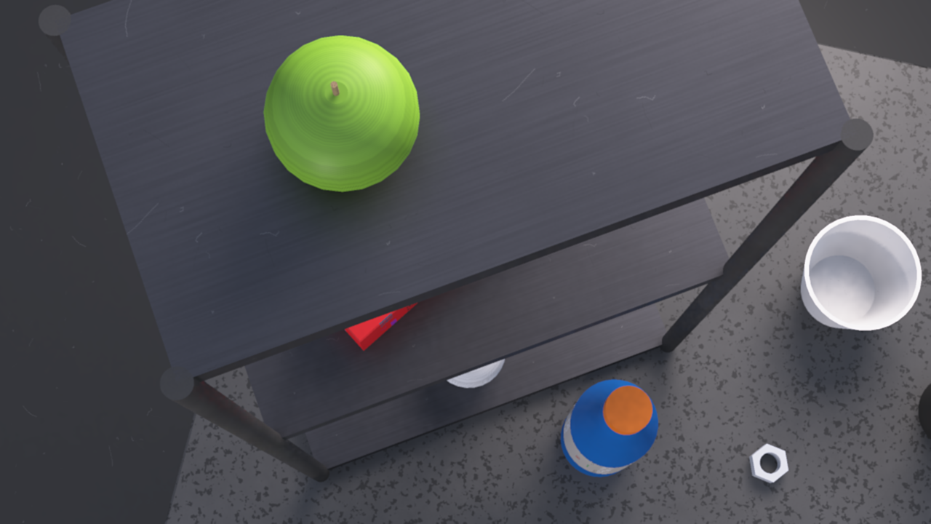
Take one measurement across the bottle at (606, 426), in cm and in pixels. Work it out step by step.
True size ≈ 5.7 cm
Edge pixels: (582, 394), (633, 461)
Apparent size = √((633 - 582)² + (461 - 394)²) = 84 px
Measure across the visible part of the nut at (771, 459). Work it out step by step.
True size ≈ 3.0 cm
Edge pixels: (753, 475), (783, 451)
Apparent size = √((783 - 753)² + (475 - 451)²) = 38 px
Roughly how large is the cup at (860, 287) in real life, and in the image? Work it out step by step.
True size ≈ 8.9 cm
Edge pixels: (856, 329), (867, 216)
Apparent size = √((867 - 856)² + (329 - 216)²) = 114 px
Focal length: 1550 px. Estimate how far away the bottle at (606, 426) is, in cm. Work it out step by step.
Distance = focal length · true size / apparent size = 1550 · 5.7 / 84 = 105.2 cm
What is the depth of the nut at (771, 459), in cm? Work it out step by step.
Distance = focal length · true size / apparent size = 1550 · 3.0 / 38 = 122.4 cm
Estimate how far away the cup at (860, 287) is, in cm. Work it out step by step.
Distance = focal length · true size / apparent size = 1550 · 8.9 / 114 = 121.0 cm
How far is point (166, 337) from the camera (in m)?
0.614
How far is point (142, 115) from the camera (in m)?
0.632
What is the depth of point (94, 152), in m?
2.055
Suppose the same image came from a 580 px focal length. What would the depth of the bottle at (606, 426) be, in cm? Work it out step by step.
Distance = focal length · true size / apparent size = 580 · 5.7 / 84 = 39.4 cm
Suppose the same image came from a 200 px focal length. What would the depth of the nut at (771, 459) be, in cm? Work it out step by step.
Distance = focal length · true size / apparent size = 200 · 3.0 / 38 = 15.8 cm
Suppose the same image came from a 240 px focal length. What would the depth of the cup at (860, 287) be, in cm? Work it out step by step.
Distance = focal length · true size / apparent size = 240 · 8.9 / 114 = 18.7 cm
